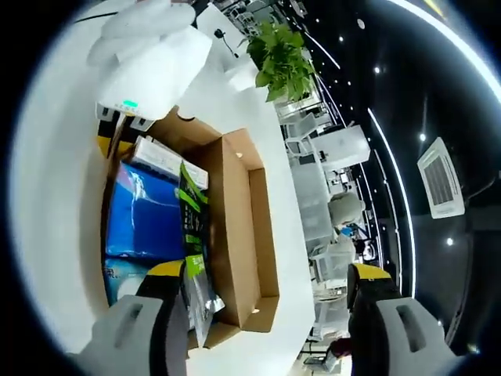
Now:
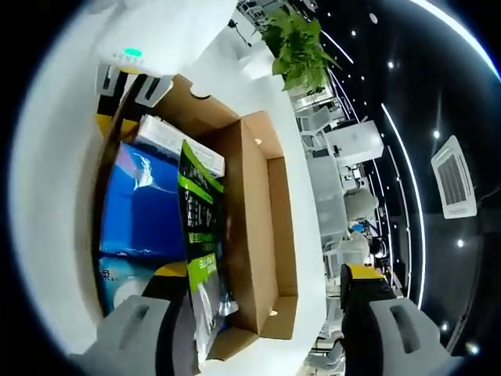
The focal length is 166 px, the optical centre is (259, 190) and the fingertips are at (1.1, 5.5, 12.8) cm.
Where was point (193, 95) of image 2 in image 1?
[180, 117]
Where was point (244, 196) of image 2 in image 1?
[224, 206]
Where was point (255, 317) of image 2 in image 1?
[237, 313]
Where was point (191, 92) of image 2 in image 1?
[178, 114]
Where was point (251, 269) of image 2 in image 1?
[232, 271]
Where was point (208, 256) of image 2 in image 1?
[198, 256]
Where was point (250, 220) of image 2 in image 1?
[229, 228]
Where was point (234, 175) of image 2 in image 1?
[216, 187]
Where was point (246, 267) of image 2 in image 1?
[228, 269]
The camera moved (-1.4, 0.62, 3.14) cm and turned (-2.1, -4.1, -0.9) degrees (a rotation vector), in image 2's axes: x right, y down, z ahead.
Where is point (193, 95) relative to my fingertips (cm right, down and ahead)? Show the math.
In image 1: (180, 117)
Lens distortion: too large to triangulate
Depth ~ 16.7 cm
Right of the camera ~ -8.1 cm
Down from the camera ~ -11.6 cm
From the fingertips = (right, down, depth) - fingertips = (-8.1, -11.6, 16.7) - (1.1, 5.5, 12.8) = (-9.2, -17.1, 3.9) cm
Between the fingers? no
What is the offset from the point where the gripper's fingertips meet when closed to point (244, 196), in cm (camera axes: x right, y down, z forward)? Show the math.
In image 1: (224, 206)
Lens distortion: small
Without the rotation = (224, 206) rotated by (2.1, 4.1, 0.9) degrees = (236, 199)
Shift in x = 236 - 244 = -8 px, too small to triangulate
Depth ~ 19.7 cm
Right of the camera = (x - centre x) * depth / focal length = (244 - 259) * 19.7 / 166 = -1.8 cm
Down from the camera = (y - centre y) * depth / focal length = (196 - 190) * 19.7 / 166 = 0.7 cm
From the fingertips = (right, down, depth) - fingertips = (-1.8, 0.7, 19.7) - (1.1, 5.5, 12.8) = (-2.9, -4.8, 6.9) cm
Between the fingers? no
